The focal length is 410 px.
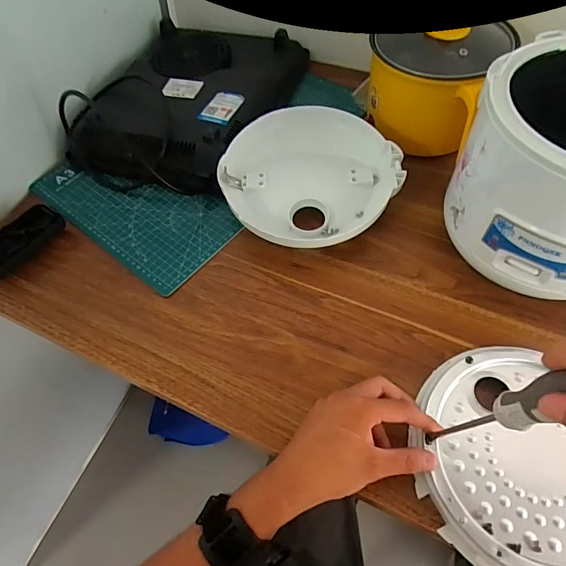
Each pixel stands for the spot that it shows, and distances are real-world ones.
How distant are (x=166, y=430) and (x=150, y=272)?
0.70m

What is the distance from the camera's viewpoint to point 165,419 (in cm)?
103.9

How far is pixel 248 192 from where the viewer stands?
502 millimetres

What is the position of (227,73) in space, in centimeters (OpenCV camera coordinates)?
(-8.6, -32.3, 62.4)

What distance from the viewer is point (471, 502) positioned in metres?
0.33

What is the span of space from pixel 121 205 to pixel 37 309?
169 mm

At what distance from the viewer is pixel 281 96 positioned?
2.090 ft

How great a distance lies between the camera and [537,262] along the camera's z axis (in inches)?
14.72

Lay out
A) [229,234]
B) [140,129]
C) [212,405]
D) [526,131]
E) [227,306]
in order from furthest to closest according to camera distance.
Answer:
[140,129]
[229,234]
[227,306]
[212,405]
[526,131]

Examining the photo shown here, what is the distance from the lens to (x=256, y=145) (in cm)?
51.4

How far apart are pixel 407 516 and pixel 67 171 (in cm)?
60.2

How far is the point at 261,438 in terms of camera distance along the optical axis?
0.38 m

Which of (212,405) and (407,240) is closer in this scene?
(212,405)

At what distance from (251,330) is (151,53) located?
51.8cm

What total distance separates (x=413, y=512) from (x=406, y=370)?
0.13 meters

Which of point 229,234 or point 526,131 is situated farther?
point 229,234

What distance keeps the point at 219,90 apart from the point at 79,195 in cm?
25.1

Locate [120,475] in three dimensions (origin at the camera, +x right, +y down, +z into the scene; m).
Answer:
(-0.449, 0.533, 1.121)

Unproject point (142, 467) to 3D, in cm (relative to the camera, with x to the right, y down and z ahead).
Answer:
(-40.0, 52.3, 115.1)

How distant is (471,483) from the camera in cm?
33.5

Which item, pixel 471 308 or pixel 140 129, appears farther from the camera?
pixel 140 129

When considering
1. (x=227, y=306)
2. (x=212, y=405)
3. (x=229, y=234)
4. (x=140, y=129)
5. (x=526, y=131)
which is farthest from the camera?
(x=140, y=129)

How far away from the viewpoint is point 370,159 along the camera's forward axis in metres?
0.51
